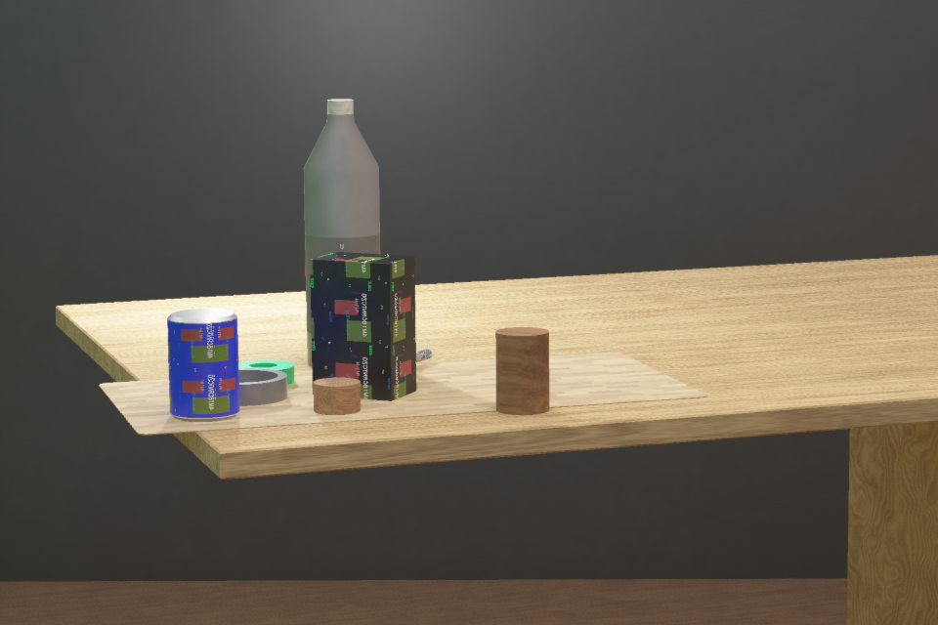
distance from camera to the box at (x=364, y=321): 8.9 feet
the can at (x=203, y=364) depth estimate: 8.5 feet
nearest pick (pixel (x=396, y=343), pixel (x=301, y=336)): pixel (x=396, y=343)
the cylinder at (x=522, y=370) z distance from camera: 8.6 feet
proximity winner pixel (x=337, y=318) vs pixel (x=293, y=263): pixel (x=337, y=318)
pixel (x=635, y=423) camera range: 8.6 feet
